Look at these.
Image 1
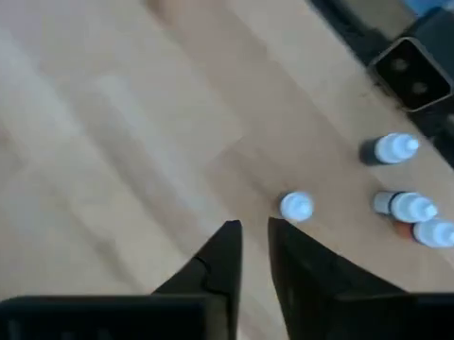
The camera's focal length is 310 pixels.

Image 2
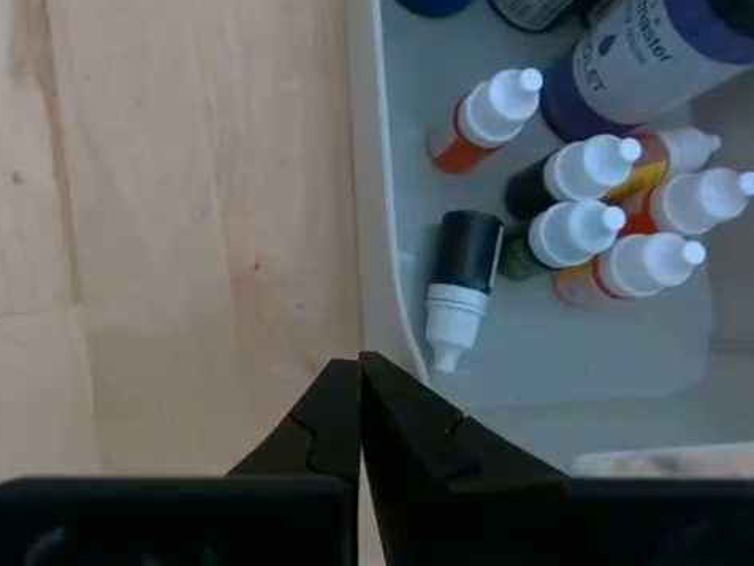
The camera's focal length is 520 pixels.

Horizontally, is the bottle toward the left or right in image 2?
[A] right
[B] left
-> A
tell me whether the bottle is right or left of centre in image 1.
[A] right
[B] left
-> A
